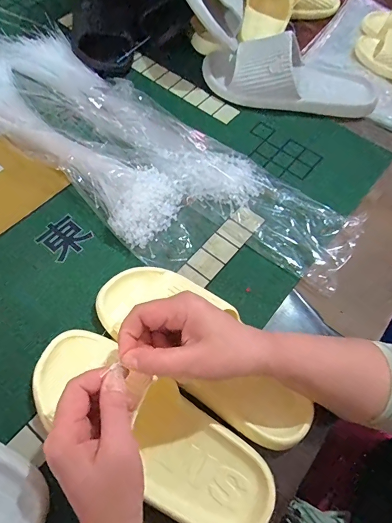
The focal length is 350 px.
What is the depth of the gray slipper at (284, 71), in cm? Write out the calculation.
Opposite edges: (201, 70), (374, 90)
Actual span parallel to the image plane: about 27.7 cm
Span in the image = sqrt((374 - 201)^2 + (90 - 70)^2) = 174 px
Distance = focal length * actual span / span in the image = 350 * 27.7 / 174 = 55.7 cm
